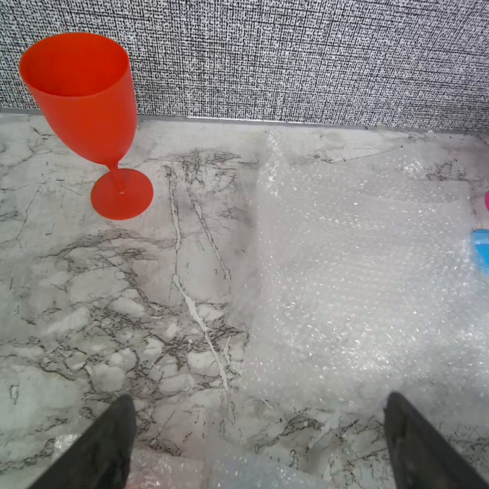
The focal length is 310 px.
Turning the picture 90 degrees clockwise into portrait, which half would hold the orange plastic goblet, the top or bottom?
Answer: top
If this photo were printed as a transparency, would the orange plastic goblet appear on the left or right when viewed face-down?
Answer: right
